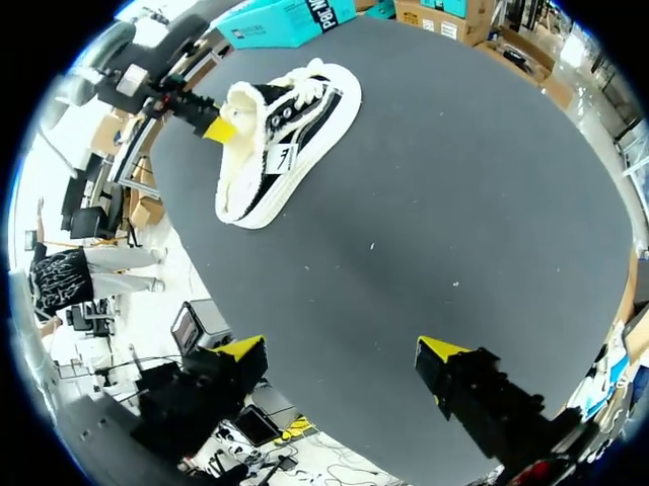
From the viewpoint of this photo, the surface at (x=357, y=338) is 217 mm away.
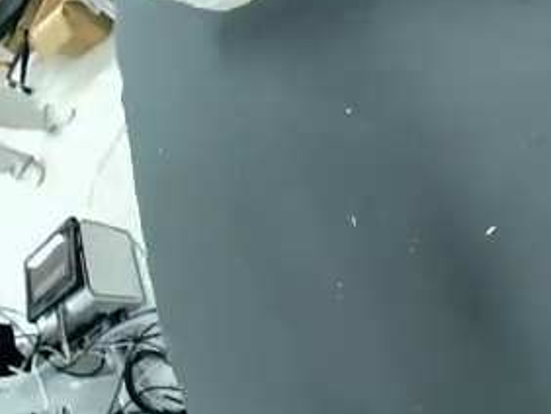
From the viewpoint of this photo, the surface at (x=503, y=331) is 180 mm away.
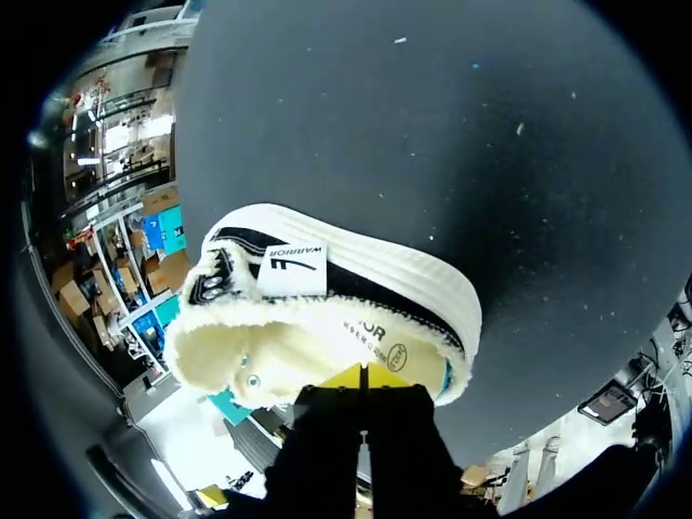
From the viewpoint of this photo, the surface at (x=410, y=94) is 83 mm away.
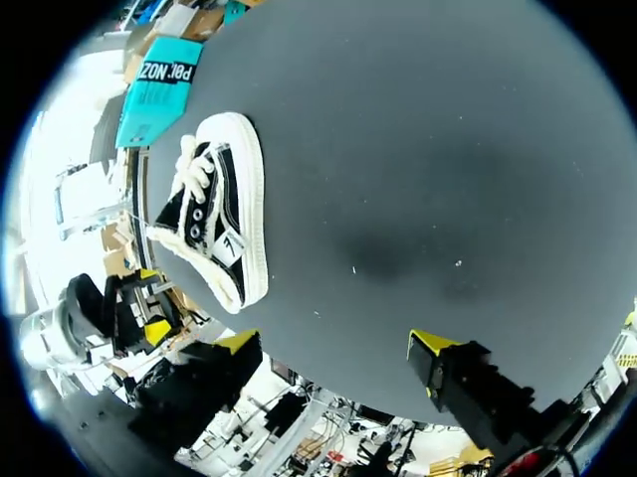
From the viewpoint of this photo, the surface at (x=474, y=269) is 147 mm away.
